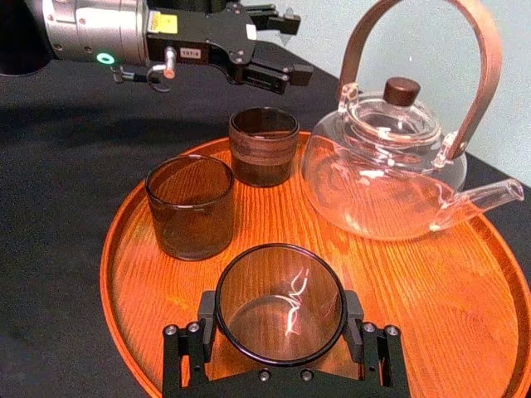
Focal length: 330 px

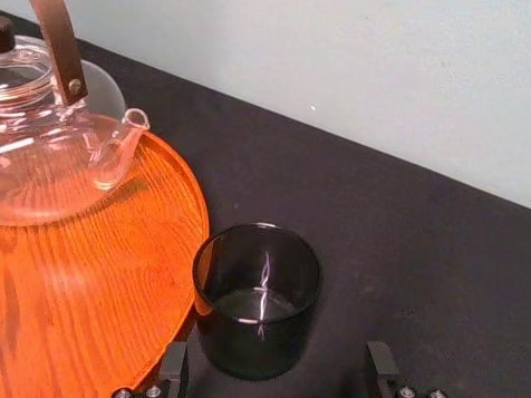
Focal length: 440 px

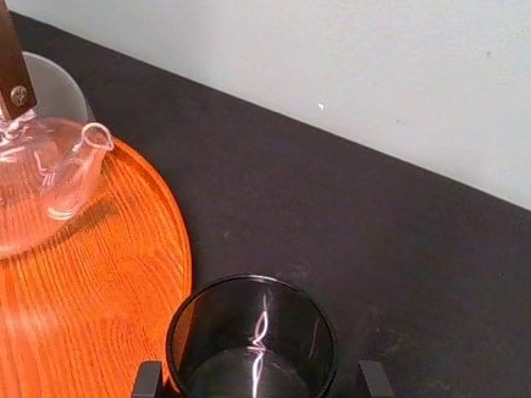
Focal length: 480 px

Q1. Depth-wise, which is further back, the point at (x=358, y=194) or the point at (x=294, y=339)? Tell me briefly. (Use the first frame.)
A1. The point at (x=358, y=194) lies farther out.

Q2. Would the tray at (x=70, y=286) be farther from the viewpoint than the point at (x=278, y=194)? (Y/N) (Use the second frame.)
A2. N

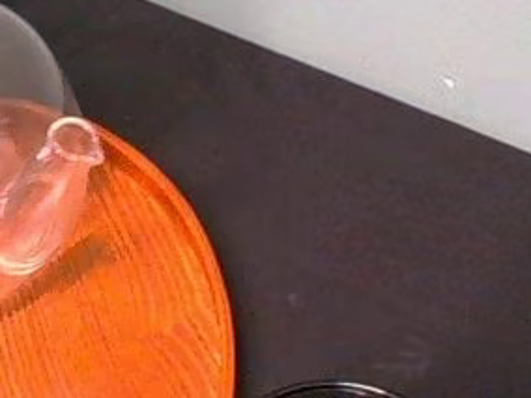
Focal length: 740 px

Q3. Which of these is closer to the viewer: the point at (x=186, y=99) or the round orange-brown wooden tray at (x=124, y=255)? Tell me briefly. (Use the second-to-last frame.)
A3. That would be the round orange-brown wooden tray at (x=124, y=255).

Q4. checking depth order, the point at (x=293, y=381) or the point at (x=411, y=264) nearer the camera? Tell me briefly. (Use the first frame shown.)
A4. It's the point at (x=293, y=381).

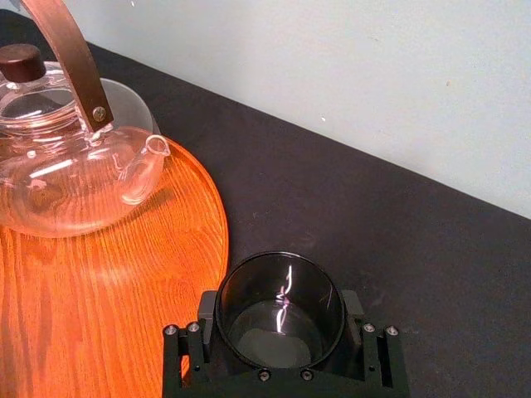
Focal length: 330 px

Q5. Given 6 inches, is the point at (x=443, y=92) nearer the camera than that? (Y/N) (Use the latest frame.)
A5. N

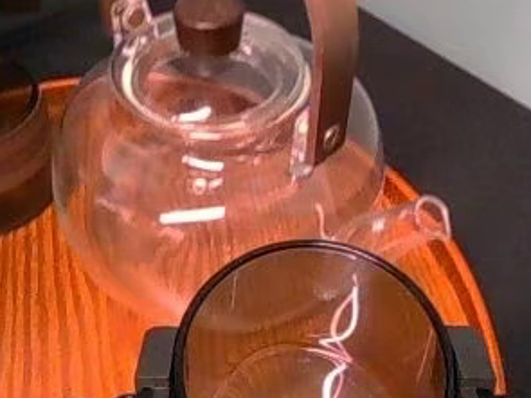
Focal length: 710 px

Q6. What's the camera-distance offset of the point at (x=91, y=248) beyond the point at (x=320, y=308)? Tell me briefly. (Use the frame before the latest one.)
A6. Looks like 2.7 inches.

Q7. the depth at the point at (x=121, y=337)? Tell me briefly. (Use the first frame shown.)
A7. Close to 8.0 inches.

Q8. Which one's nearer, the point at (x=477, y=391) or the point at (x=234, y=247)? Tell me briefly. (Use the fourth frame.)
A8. The point at (x=477, y=391), it seems.

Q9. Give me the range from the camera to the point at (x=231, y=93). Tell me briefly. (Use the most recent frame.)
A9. About 10.5 inches from the camera.

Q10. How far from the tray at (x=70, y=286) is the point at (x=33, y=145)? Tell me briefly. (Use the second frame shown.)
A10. They're about 3.6 inches apart.

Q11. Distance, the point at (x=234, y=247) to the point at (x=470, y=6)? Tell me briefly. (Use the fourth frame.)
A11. Just about 5.9 inches.

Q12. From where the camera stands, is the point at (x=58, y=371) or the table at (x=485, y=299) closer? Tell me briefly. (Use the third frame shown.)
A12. The point at (x=58, y=371) is the nearer one.

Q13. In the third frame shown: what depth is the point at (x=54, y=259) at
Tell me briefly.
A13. Maybe 10.9 inches.

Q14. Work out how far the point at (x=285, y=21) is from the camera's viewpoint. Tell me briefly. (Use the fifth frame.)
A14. Depth: 12.4 inches.

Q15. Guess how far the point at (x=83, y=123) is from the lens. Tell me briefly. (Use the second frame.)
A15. 11.2 inches or so.

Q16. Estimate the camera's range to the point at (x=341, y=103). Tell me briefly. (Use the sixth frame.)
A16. The camera is 9.5 inches from the point at (x=341, y=103).

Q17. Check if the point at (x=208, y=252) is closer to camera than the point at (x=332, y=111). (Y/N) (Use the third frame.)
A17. Y

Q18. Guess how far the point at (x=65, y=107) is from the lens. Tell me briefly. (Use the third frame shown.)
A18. 10.5 inches from the camera.

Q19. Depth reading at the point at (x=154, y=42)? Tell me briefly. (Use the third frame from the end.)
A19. Looks like 17.1 inches.

